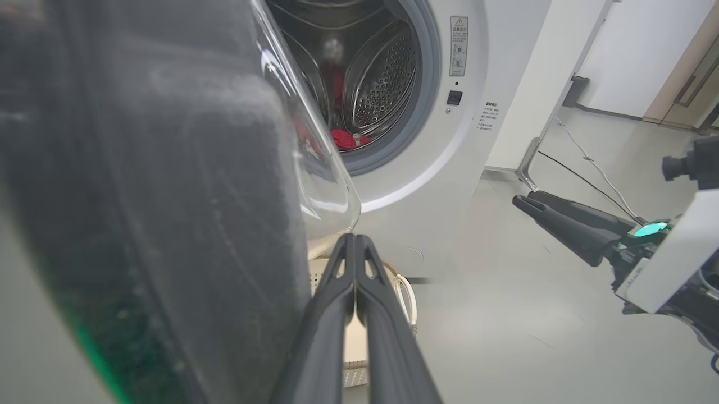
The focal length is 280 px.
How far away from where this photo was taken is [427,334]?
55.7 cm

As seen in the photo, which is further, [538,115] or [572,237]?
[538,115]

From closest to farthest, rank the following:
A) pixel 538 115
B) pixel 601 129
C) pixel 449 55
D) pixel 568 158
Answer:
pixel 449 55
pixel 538 115
pixel 568 158
pixel 601 129

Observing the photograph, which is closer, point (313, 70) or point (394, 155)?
point (394, 155)

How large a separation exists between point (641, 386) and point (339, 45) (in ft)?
3.189

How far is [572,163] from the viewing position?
4.390 feet

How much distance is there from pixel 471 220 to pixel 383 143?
549mm

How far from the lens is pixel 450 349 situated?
1.767 feet

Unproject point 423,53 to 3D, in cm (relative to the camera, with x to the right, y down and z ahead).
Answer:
(8.7, -18.9, 36.3)

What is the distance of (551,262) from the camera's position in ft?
2.539

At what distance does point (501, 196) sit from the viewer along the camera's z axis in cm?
101.2

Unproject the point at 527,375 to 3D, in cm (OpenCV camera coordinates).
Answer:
(32.7, 35.0, 51.5)

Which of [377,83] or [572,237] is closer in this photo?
[572,237]

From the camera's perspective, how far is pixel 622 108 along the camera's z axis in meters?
2.111

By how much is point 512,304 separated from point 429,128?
49.0cm

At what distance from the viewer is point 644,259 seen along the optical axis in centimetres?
17.6

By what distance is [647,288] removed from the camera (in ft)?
0.570

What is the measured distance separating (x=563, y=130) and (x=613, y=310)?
55.90 inches

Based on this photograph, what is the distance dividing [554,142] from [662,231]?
1642mm

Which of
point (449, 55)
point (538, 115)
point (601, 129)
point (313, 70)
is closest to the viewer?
point (449, 55)

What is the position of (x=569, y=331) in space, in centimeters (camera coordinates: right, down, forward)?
(47.9, 31.2, 60.3)

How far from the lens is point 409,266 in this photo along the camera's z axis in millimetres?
624

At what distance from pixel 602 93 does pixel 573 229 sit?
2.629 metres
